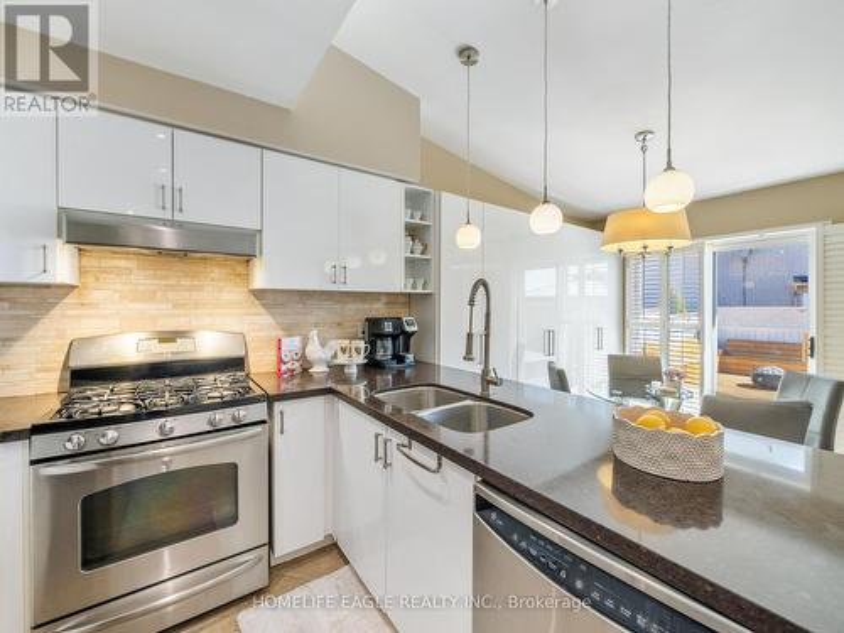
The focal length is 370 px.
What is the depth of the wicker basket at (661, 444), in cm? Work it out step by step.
Edge pixels: (611, 435), (724, 454)
True span ≈ 26.8 cm
Span in pixels = √((724 − 611)² + (454 − 435)²) = 115 px
Depth = focal length × true span ÷ span in pixels = 370 × 26.8 ÷ 115 = 86.2 cm
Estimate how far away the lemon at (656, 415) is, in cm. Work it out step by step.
Edge pixels: (647, 410), (671, 420)
True span ≈ 7.3 cm
Span in pixels = √((671 − 647)² + (420 − 410)²) = 26 px
Depth = focal length × true span ÷ span in pixels = 370 × 7.3 ÷ 26 = 103.9 cm
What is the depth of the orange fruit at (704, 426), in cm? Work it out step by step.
Edge pixels: (684, 426), (718, 426)
True span ≈ 8.7 cm
Span in pixels = 718 − 684 = 34 px
Depth = focal length × true span ÷ span in pixels = 370 × 8.7 ÷ 34 = 94.7 cm
